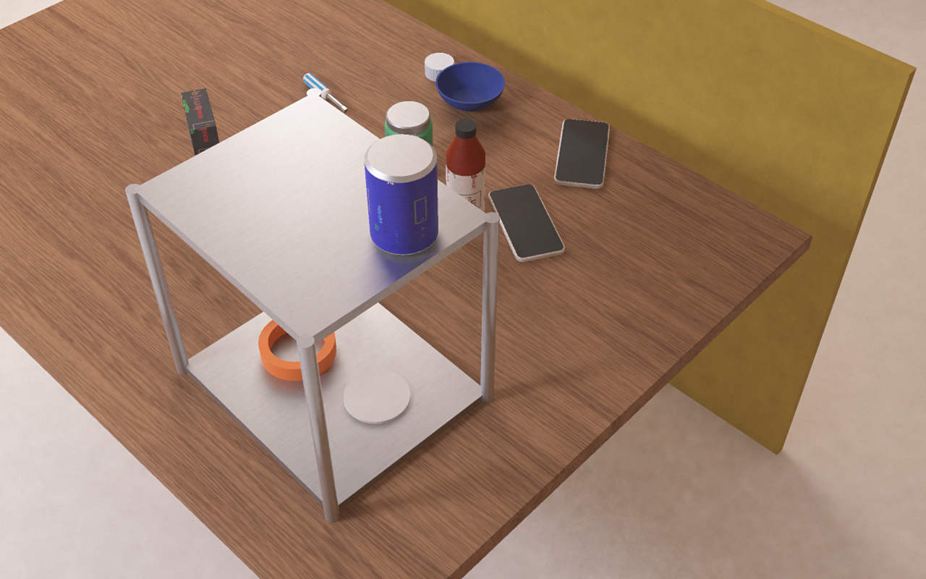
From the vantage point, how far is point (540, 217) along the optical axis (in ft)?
5.57

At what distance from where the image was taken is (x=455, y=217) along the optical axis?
1.24m

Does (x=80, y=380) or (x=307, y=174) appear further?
(x=80, y=380)

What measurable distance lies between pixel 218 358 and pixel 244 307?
4.20 inches

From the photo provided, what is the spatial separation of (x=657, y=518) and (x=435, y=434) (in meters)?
0.88

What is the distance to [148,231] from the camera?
1.31 m

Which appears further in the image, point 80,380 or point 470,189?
point 470,189

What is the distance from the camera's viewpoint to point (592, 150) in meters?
1.81

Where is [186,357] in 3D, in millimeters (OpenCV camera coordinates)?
(-364, 89, 1483)

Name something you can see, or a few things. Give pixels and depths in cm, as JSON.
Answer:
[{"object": "bottle", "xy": [466, 163], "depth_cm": 160.5}, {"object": "cap", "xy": [437, 64], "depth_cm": 193.8}]

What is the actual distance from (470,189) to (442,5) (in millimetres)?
738

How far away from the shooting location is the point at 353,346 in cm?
151.6

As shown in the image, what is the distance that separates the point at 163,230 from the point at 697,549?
1.14 metres

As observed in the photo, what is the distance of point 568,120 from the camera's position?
186.0 centimetres

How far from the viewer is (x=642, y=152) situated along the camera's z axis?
181.7 centimetres

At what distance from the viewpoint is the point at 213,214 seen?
1.24 meters

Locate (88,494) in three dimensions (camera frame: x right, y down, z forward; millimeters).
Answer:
(-729, 400, 2199)

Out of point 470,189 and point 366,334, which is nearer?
point 366,334
